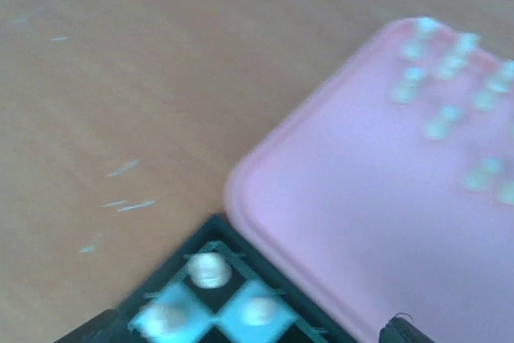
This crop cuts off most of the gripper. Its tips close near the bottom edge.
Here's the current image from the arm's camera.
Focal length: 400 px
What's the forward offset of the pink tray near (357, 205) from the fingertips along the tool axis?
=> 6.4 inches
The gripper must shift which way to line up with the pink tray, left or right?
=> right
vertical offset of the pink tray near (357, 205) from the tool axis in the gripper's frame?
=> 1.8 inches down
